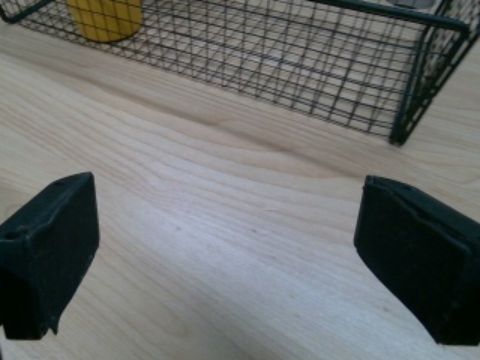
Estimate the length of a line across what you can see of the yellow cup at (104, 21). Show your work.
True span ≈ 5.7 cm
Edges: (75, 21), (141, 21)
Apparent span = 141 - 75 = 66 px
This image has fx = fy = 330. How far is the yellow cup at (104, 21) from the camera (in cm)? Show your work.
Distance = focal length × true span / apparent span = 330 × 5.7 / 66 = 28.5 cm
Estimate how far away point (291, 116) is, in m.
0.225
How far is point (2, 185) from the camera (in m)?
0.200
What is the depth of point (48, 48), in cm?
29.4
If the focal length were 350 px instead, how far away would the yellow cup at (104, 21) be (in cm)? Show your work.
Distance = focal length × true span / apparent span = 350 × 5.7 / 66 = 30.2 cm
